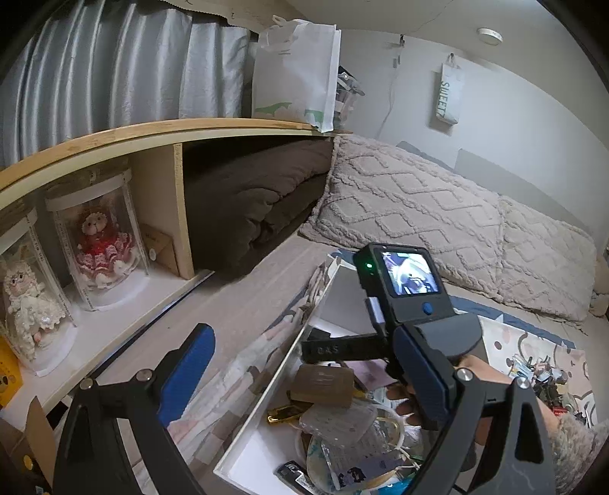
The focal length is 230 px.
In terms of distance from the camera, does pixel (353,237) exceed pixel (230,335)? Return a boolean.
true

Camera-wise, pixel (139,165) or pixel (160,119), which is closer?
pixel (139,165)

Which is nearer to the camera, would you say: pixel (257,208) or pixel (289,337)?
pixel (289,337)

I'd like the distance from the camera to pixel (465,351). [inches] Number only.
5.0

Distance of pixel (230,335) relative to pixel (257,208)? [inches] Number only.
8.8

